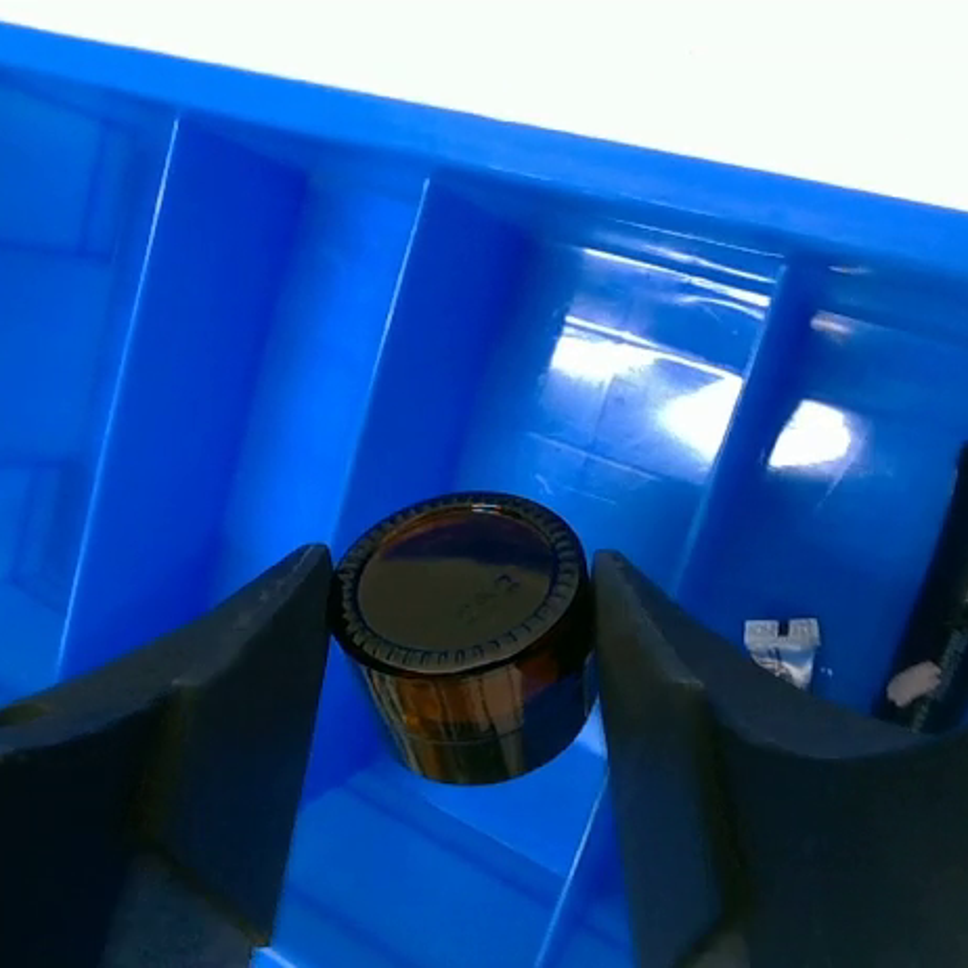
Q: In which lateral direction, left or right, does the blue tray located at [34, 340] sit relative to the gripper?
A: left
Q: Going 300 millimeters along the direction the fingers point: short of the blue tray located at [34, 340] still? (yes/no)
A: no
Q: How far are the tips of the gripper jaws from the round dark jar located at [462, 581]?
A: 10 millimeters
